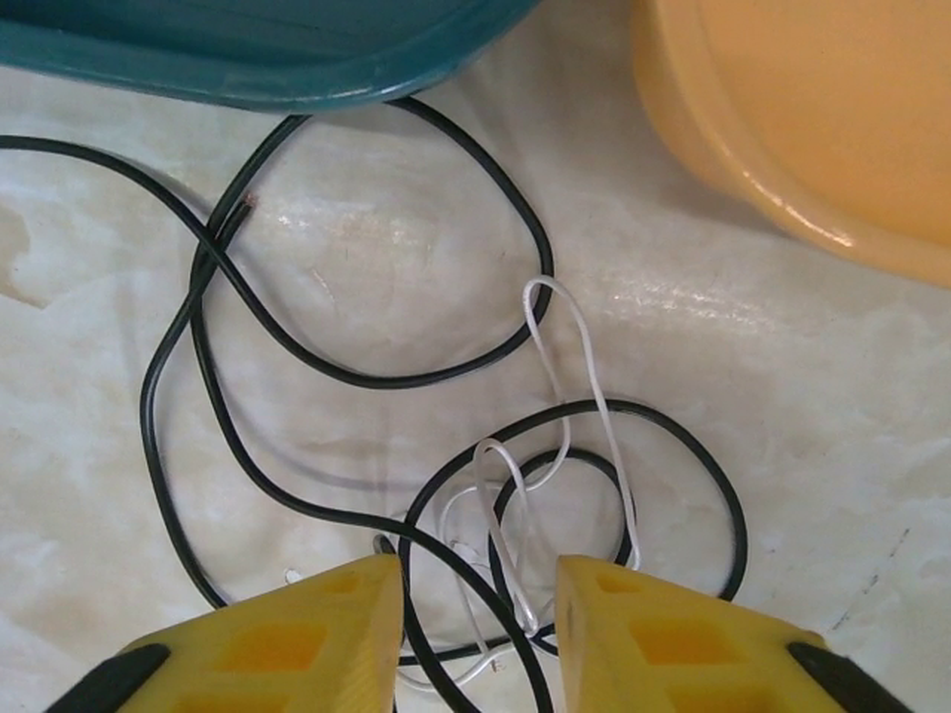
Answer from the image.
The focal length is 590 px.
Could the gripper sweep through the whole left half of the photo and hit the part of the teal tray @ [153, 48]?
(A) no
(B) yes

B

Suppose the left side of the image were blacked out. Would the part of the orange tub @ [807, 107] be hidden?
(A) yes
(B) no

B

